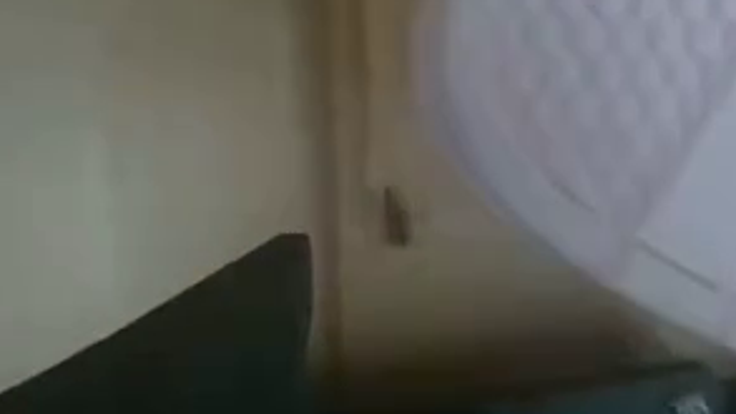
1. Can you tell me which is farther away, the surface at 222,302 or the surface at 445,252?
the surface at 445,252
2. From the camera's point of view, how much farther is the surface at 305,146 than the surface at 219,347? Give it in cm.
about 10.4 centimeters
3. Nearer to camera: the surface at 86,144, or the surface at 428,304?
the surface at 86,144
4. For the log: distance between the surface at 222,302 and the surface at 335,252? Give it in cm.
about 10.9 centimeters
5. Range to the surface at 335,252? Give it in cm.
about 19.4 centimeters
